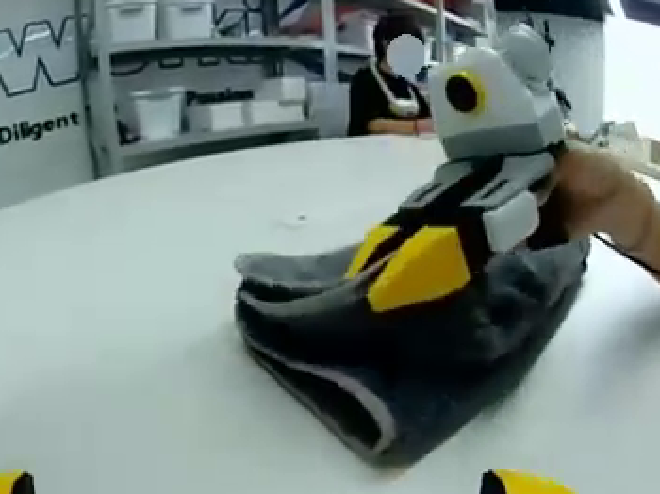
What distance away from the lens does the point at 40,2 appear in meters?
1.62

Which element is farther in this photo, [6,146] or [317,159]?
[6,146]

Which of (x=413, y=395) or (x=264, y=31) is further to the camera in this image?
(x=264, y=31)

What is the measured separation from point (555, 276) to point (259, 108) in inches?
91.01

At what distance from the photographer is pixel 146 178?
79.1 centimetres

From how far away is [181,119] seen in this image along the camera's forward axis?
8.046 ft

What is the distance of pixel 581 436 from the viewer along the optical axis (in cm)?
18.3

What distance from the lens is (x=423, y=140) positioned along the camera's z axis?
1399 mm

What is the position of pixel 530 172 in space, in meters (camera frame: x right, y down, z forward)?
(0.108, -0.042, 0.192)

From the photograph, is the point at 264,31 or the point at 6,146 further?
the point at 264,31

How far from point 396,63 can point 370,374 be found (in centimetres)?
169.8

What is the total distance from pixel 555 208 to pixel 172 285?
1.038 ft

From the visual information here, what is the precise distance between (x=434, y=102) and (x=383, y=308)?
0.14 metres

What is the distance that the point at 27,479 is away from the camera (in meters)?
0.07

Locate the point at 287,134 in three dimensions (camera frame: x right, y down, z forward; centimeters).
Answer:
(-29.8, -85.9, 296.7)

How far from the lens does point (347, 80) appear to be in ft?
10.94

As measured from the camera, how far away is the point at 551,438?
18.4 cm

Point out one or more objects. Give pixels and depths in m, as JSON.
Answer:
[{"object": "towel", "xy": [398, 345], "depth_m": 0.204}]
